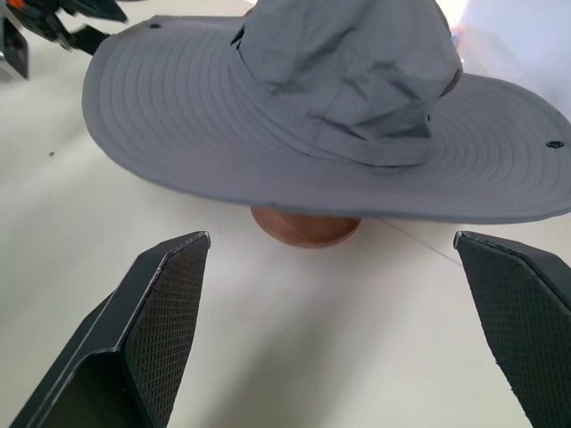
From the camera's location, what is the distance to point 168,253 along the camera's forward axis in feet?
0.250

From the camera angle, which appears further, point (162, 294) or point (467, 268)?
point (467, 268)

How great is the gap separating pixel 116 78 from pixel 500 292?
20.6 cm

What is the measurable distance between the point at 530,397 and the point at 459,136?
0.621 ft

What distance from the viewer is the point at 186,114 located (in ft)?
0.639

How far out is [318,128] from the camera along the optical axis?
0.649 ft

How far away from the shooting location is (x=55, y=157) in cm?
37.9

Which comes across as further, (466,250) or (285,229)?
(285,229)

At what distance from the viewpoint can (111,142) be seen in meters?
0.164

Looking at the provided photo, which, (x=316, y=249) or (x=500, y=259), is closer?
(x=500, y=259)

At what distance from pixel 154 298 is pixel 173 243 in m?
0.018

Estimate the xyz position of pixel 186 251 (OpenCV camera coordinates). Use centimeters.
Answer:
(-2.2, 0.9, 8.2)

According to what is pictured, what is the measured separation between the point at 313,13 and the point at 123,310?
17.3 cm

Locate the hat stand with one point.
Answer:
(305,227)

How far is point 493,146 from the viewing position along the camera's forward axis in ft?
0.724

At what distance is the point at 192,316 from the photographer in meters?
0.087

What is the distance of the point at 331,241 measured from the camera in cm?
35.7

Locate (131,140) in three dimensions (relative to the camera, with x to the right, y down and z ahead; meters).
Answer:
(-0.072, -0.035, 0.169)
